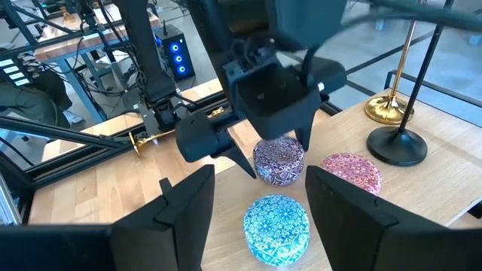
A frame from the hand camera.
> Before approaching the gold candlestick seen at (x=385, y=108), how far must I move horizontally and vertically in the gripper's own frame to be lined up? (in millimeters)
Right by 208mm, down by 36mm.
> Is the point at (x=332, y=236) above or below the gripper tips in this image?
Below.
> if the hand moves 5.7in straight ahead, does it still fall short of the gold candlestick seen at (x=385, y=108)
Yes.
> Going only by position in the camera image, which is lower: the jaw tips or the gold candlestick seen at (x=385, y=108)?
The jaw tips.
